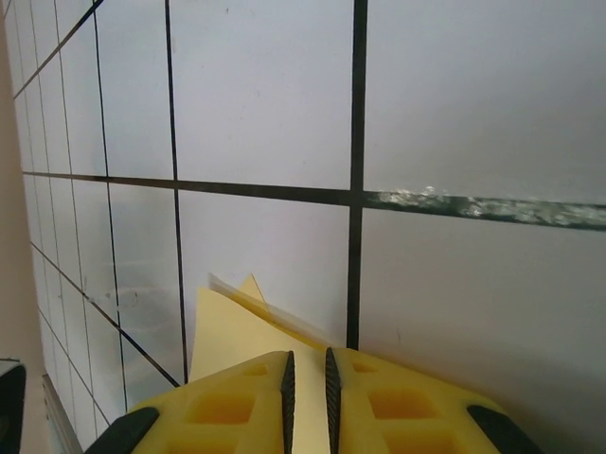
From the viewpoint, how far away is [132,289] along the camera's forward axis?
0.221 metres

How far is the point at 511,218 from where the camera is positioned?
65mm

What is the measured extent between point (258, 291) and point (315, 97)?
0.208 ft

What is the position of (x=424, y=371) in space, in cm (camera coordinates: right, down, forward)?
(2.6, 3.0, 8.1)

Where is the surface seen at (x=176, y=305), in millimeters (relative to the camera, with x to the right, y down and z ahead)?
(-59, 35, 175)

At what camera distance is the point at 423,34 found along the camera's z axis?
0.072m

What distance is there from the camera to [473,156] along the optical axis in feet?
0.223

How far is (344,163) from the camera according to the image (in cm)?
9.1

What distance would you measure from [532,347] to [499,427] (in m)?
0.016

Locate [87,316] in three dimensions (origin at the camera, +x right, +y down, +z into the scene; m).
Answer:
(-0.185, 0.073, 0.319)

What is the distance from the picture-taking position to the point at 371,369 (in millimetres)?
78

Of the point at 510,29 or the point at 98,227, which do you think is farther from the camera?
the point at 98,227

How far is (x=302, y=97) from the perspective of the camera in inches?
3.90

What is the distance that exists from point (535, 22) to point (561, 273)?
4.0cm

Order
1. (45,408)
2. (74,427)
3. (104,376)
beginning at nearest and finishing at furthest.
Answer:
(104,376) → (74,427) → (45,408)

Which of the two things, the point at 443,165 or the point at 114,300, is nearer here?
the point at 443,165

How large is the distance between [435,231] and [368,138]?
0.026m

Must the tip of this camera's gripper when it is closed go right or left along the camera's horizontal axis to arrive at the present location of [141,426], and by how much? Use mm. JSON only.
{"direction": "left", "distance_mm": 28}

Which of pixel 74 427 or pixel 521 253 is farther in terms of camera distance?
pixel 74 427

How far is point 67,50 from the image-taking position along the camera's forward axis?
273 millimetres

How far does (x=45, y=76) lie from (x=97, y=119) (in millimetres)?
163

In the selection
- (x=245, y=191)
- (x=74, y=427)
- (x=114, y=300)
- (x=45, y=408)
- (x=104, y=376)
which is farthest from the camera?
(x=45, y=408)

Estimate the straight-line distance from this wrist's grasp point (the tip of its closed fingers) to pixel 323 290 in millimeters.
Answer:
20

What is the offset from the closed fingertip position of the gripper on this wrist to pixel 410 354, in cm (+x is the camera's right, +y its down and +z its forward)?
(2.2, -0.7, -1.0)

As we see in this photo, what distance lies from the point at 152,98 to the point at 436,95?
14.0 centimetres

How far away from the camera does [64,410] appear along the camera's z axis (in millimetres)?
476

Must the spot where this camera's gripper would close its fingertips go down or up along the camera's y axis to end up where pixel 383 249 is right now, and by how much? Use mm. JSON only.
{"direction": "up", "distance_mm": 30}
